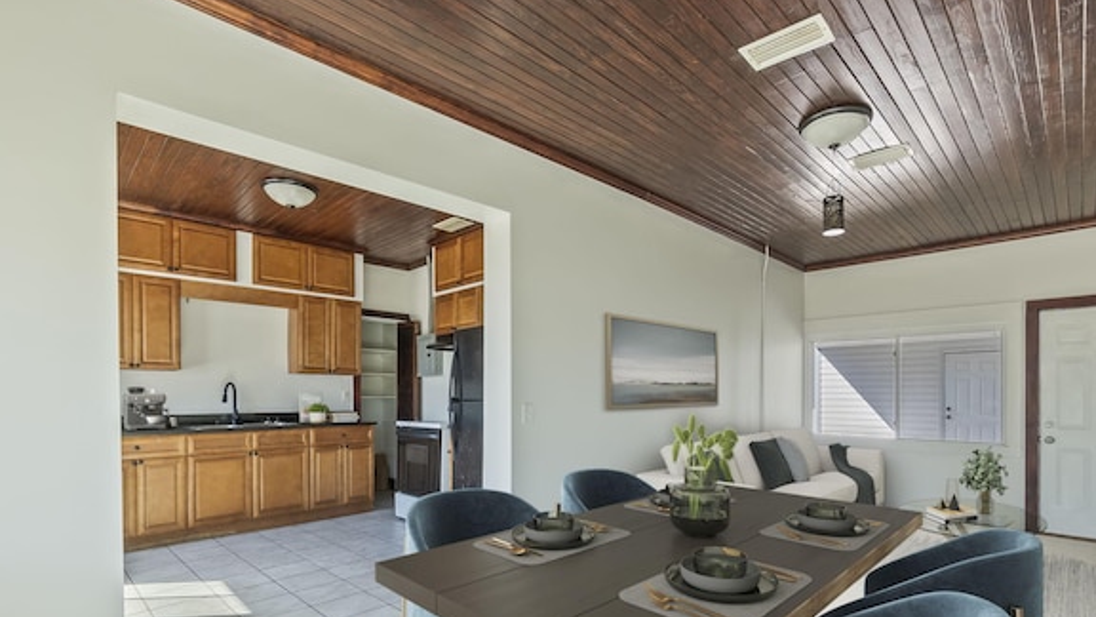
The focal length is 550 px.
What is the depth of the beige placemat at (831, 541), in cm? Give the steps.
Endpoints: (760, 532), (884, 530)
Physical size ≈ 36.5 cm
Apparent size = √((884 − 760)² + (532 − 530)²) = 124 px
Depth = focal length × physical size ÷ apparent size = 550 × 36.5 ÷ 124 = 161.9 cm
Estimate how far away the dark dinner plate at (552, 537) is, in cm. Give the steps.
Endpoints: (510, 537), (594, 534)
Physical size ≈ 23.8 cm
Apparent size = √((594 − 510)² + (537 − 534)²) = 84 px
Depth = focal length × physical size ÷ apparent size = 550 × 23.8 ÷ 84 = 155.8 cm
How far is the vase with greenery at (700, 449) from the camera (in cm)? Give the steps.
Endpoints: (673, 437), (733, 457)
Physical size ≈ 21.2 cm
Apparent size = √((733 − 673)² + (457 − 437)²) = 63 px
Depth = focal length × physical size ÷ apparent size = 550 × 21.2 ÷ 63 = 185.1 cm
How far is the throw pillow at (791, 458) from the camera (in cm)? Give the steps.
Endpoints: (785, 436), (804, 481)
Physical size ≈ 43.0 cm
Apparent size = √((804 − 785)² + (481 − 436)²) = 49 px
Depth = focal length × physical size ÷ apparent size = 550 × 43.0 ÷ 49 = 482.7 cm
